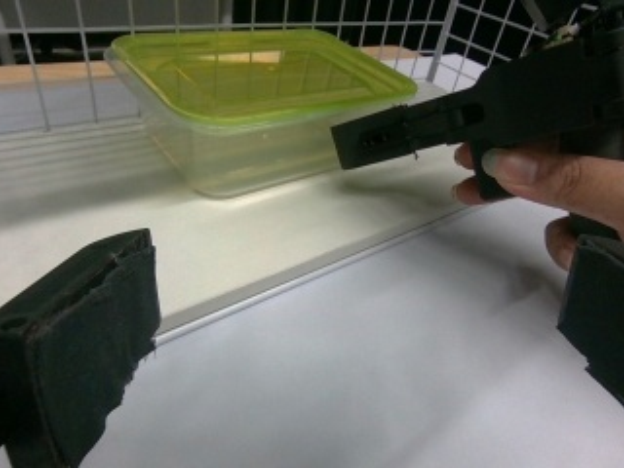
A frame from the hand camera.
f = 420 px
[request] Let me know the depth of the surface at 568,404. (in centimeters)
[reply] ~17.5 centimeters
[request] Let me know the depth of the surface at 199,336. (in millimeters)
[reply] ~171 millimeters
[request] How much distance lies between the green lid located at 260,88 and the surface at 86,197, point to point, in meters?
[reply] ~0.133 meters
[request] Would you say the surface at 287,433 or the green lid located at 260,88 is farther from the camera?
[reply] The green lid located at 260,88
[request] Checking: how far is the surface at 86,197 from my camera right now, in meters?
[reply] ~0.200 meters
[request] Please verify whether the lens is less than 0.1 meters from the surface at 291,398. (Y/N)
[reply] N
